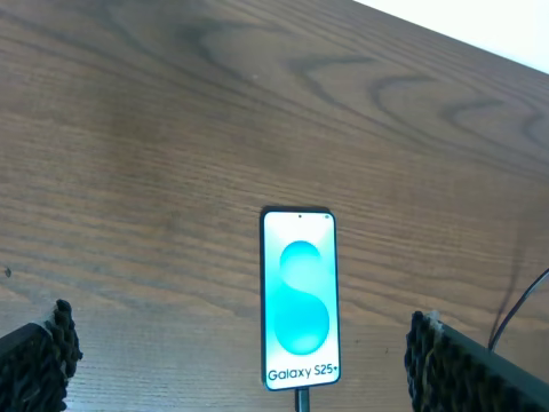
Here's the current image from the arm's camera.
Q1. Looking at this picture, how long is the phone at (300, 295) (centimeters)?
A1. Approximately 15.8 cm.

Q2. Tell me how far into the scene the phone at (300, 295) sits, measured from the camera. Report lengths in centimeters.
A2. I'd estimate 33.6 cm.

